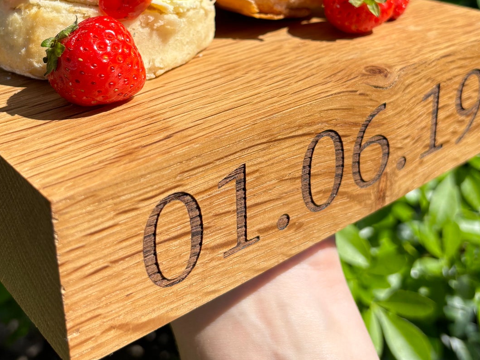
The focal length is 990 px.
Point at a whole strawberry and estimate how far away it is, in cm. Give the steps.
Pixel: (94, 63)
Opposite edges: (46, 55), (145, 71)
Apparent span = sqrt((145 - 46)**2 + (71 - 55)**2) = 100 px
Actual span ~ 2.8 cm
Depth = focal length * actual span / apparent span = 990 * 2.8 / 100 = 27.7 cm
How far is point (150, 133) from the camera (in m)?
0.268
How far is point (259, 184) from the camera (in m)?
0.283
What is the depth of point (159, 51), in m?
0.302
